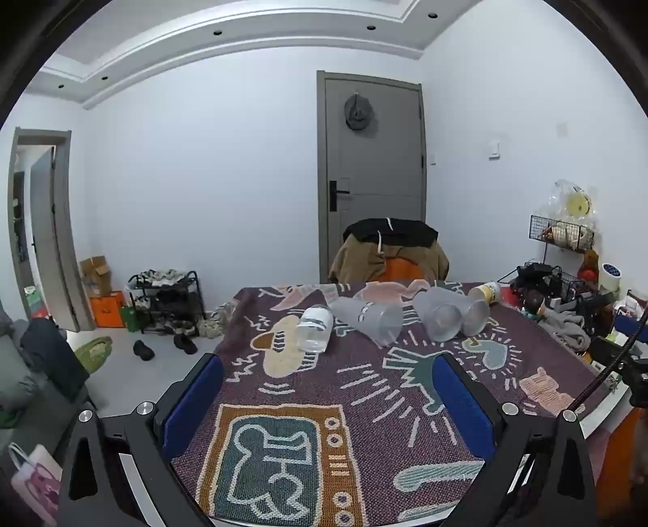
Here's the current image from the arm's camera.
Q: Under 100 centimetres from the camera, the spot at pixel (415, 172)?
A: nope
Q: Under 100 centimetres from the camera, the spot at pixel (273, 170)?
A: nope
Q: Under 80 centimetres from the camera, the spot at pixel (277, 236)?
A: nope
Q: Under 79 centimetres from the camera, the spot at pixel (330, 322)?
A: yep
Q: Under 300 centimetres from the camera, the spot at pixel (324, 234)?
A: yep
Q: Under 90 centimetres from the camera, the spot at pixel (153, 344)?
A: nope
